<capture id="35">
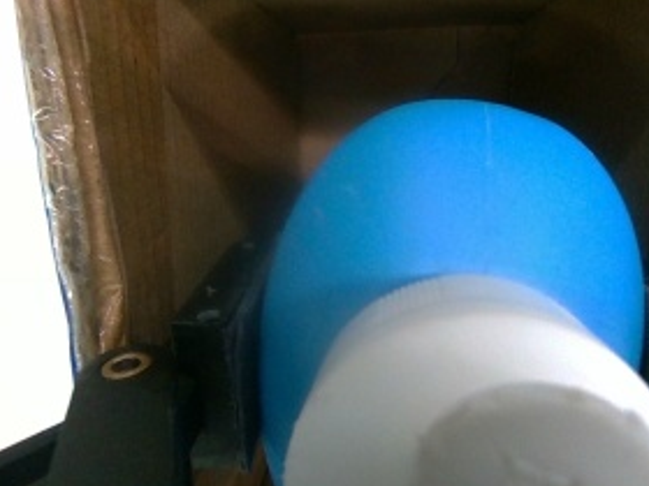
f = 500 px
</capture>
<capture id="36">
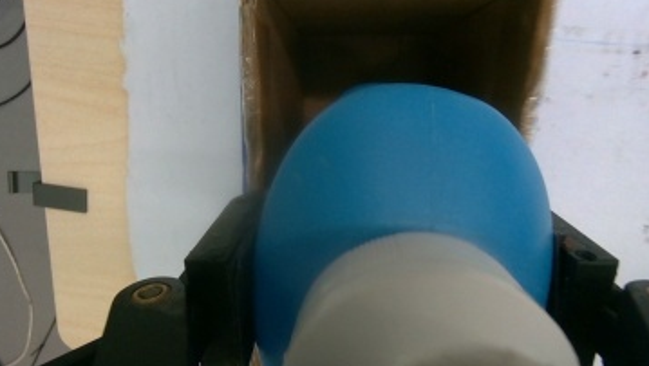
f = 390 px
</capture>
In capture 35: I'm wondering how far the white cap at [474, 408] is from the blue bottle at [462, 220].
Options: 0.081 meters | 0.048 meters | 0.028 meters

0.028 meters

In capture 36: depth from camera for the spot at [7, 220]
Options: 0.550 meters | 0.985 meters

0.985 meters

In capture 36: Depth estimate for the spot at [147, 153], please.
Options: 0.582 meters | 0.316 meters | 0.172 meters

0.316 meters

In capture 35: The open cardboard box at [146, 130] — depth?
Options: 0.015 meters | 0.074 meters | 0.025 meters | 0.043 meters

0.074 meters

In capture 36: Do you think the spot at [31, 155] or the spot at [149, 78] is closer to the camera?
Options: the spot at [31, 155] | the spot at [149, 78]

the spot at [149, 78]

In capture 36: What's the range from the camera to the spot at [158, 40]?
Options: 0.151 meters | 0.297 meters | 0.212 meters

0.297 meters

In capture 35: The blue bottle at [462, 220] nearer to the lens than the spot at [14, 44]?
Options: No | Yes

Yes

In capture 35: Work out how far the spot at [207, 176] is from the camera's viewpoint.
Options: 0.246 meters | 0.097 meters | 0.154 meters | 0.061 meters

0.097 meters

